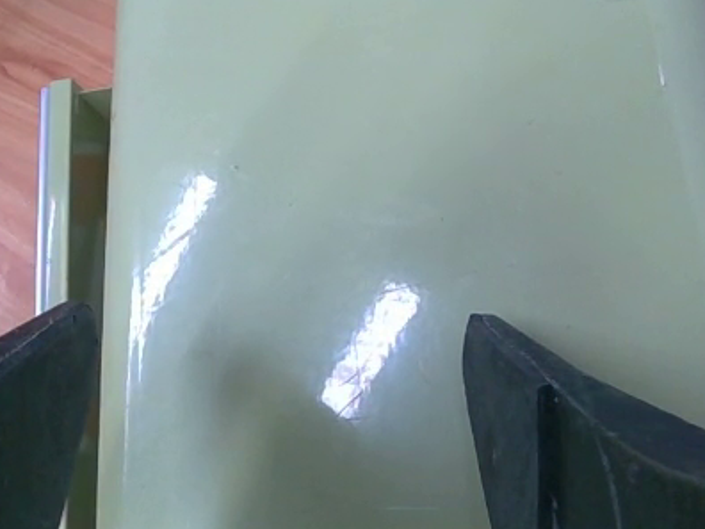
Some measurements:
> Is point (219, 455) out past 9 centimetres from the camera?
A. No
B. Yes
B
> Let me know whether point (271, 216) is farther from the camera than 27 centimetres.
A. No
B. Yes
A
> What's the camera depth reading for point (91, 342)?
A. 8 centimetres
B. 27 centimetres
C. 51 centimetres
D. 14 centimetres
D
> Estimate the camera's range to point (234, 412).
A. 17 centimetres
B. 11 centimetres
A
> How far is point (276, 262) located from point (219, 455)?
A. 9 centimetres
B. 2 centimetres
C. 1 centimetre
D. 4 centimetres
D
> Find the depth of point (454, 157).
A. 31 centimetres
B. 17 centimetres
B
